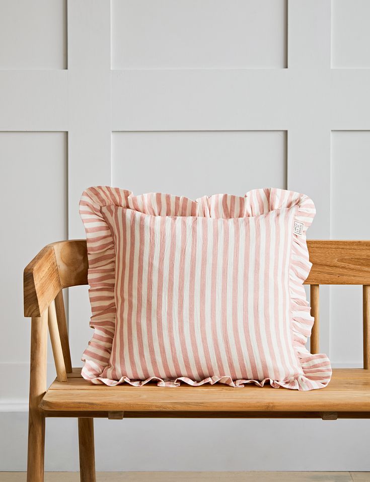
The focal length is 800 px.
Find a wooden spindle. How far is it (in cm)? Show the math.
Location: (56, 343)
Edges: (52, 301), (62, 380)
Size in the image = sqrt((62 - 52)^2 + (380 - 301)^2) = 80 px
Physical size ≈ 17.6 cm
Depth = focal length * physical size / size in the image = 800 * 17.6 / 80 = 176.0 cm
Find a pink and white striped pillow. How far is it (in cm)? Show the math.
Location: (199, 289)
Edges: (90, 267), (309, 313)
Size in the image = sqrt((309 - 90)^2 + (313 - 267)^2) = 224 px
Physical size ≈ 49.9 cm
Depth = focal length * physical size / size in the image = 800 * 49.9 / 224 = 178.2 cm
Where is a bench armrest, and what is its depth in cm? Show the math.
Location: (53, 274)
Edges: (24, 315), (84, 239)
Size in the image = sqrt((84 - 24)^2 + (315 - 239)^2) = 97 px
Physical size ≈ 21.8 cm
Depth = focal length * physical size / size in the image = 800 * 21.8 / 97 = 179.8 cm
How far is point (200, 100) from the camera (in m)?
2.265
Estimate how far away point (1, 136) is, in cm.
229.4
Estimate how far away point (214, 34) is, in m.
2.261
